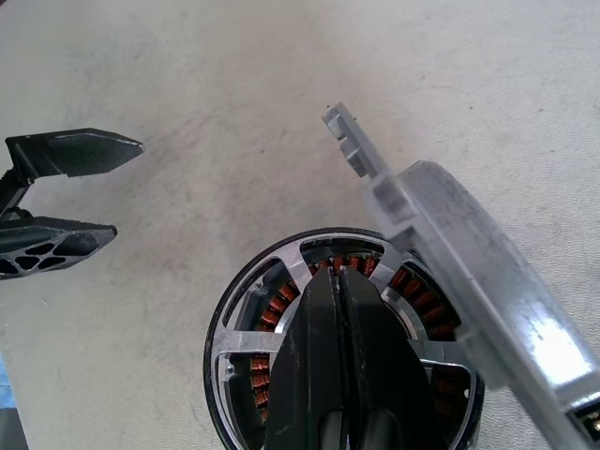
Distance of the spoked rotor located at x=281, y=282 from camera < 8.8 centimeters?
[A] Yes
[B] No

B

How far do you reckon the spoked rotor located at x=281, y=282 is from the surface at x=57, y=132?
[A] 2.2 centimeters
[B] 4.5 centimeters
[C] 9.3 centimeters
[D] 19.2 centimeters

D

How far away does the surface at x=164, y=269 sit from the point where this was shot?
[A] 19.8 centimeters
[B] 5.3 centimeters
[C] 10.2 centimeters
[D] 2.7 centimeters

A

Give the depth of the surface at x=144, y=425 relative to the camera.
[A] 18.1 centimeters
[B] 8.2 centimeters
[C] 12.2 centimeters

A

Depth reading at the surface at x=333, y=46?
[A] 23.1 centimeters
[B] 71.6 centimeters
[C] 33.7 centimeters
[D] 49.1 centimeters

A

